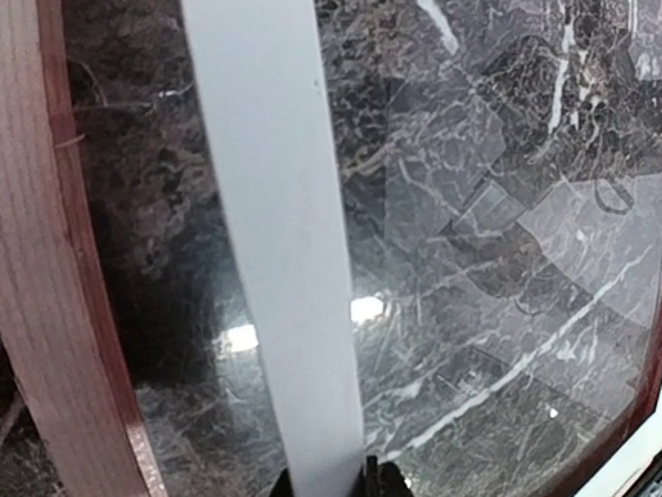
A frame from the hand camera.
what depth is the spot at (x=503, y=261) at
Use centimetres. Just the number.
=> 16.7
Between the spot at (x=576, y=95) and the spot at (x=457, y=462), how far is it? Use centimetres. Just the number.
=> 14.4
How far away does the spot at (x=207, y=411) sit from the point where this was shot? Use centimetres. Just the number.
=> 12.1
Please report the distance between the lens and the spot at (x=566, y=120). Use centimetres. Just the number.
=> 16.7
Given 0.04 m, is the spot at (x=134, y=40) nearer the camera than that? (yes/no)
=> no
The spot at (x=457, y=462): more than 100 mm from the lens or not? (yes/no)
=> yes
